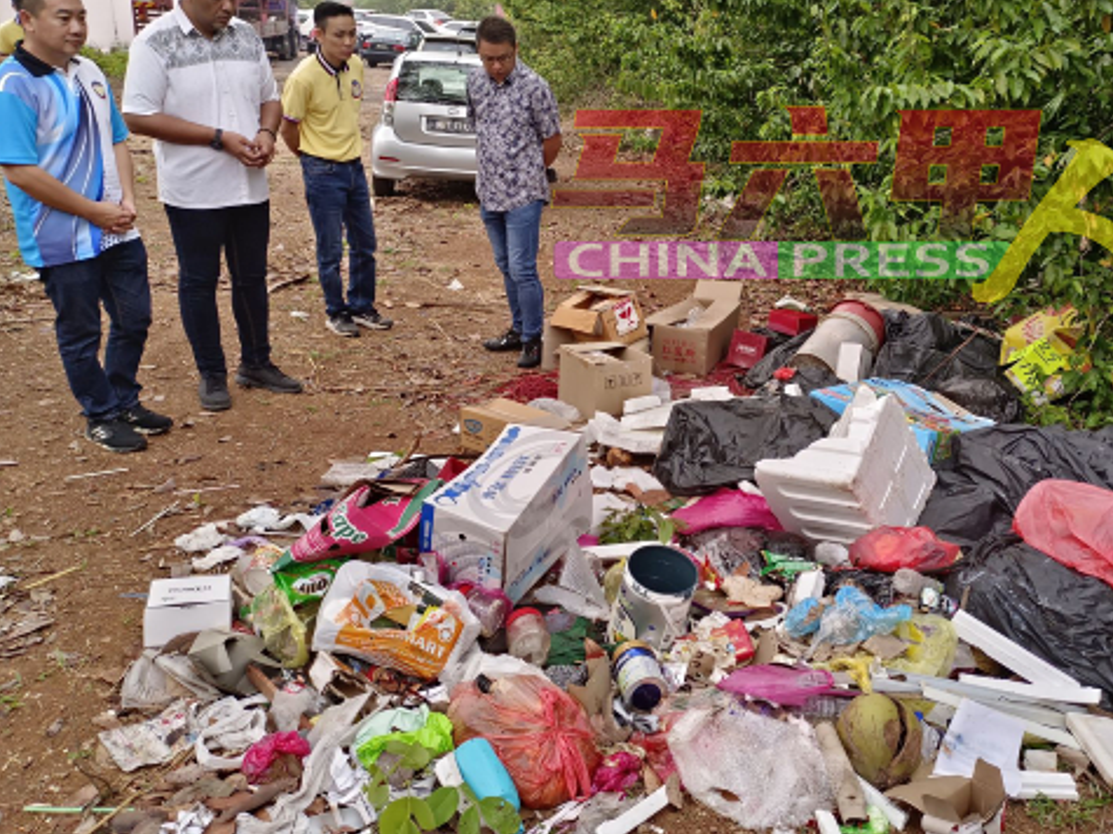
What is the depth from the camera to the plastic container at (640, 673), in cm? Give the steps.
Edge pixels: (624, 642), (650, 712)
Actual size across the view ≈ 22.0 cm
Size in pixels = sqrt((650 - 624)^2 + (712 - 642)^2) = 75 px
Focal length ≈ 960 px
Distance from the camera = focal length * actual size / size in pixels = 960 * 22.0 / 75 = 281.6 cm
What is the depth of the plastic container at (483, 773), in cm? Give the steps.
Edge pixels: (472, 737), (517, 809)
Actual size across the view ≈ 21.6 cm
Size in pixels = sqrt((517 - 472)^2 + (809 - 737)^2) = 85 px
Distance from the camera = focal length * actual size / size in pixels = 960 * 21.6 / 85 = 244.0 cm
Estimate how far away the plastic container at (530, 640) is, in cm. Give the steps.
Edge pixels: (531, 607), (531, 664)
Actual size across the view ≈ 17.6 cm
Size in pixels = 664 - 607 = 57 px
Distance from the camera = focal length * actual size / size in pixels = 960 * 17.6 / 57 = 296.4 cm
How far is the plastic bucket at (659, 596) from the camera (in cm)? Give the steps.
Edge pixels: (666, 544), (643, 642)
Actual size across the view ≈ 31.9 cm
Size in pixels = sqrt((666 - 643)^2 + (642 - 544)^2) = 101 px
Distance from the camera = focal length * actual size / size in pixels = 960 * 31.9 / 101 = 303.2 cm
